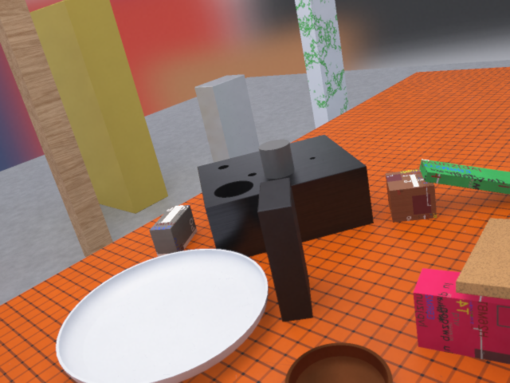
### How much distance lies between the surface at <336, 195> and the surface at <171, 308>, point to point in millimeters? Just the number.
238

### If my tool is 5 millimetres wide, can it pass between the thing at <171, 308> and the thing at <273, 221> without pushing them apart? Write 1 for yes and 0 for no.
1

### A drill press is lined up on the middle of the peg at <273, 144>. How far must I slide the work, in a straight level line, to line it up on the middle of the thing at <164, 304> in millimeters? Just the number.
223

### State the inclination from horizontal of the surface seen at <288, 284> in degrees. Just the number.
90

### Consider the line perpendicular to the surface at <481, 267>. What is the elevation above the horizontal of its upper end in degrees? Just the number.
73

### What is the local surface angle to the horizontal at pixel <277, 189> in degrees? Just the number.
0

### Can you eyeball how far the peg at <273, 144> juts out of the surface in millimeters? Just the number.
39

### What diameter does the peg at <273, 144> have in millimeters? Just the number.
40

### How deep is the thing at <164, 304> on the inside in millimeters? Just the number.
20

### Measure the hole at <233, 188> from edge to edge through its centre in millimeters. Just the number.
52

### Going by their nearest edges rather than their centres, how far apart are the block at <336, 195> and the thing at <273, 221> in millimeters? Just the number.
76

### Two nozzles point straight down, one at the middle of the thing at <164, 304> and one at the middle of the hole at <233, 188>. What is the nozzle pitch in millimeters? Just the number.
168

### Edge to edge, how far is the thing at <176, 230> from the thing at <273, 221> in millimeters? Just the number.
169

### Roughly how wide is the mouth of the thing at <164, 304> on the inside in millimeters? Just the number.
214

